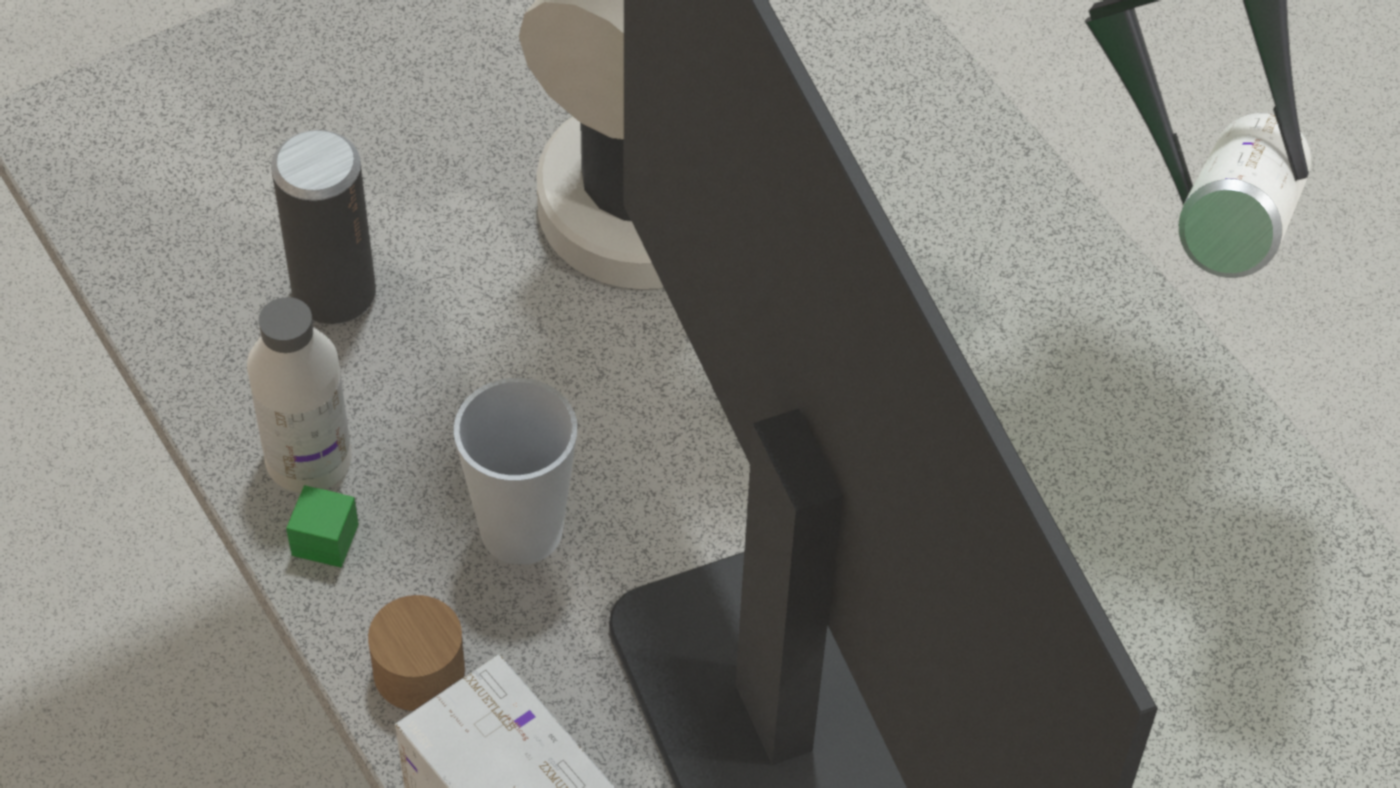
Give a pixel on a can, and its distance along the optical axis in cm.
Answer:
(324, 225), 168.6 cm

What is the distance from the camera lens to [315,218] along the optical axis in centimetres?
168.0

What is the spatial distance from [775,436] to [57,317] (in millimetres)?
1319

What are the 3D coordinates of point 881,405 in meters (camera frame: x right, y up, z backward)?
(0.082, -0.005, -1.276)

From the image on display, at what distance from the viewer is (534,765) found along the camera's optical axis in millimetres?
1514

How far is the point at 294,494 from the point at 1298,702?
60.6 centimetres

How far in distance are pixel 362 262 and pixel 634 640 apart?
0.297m

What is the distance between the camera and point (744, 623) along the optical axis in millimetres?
1553

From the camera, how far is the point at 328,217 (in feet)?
5.516

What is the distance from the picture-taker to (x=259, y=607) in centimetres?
239.1

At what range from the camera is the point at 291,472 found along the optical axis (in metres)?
1.685

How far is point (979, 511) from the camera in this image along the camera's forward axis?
3.898 feet

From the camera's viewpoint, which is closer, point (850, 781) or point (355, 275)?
point (850, 781)

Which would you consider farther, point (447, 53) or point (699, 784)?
point (447, 53)

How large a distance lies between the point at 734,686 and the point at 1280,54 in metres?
0.472

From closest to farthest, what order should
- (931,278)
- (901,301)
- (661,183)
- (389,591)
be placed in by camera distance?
(901,301)
(661,183)
(389,591)
(931,278)

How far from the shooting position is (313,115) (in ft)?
6.136

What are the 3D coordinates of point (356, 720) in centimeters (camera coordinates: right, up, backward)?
(-19.7, -18.7, -161.7)
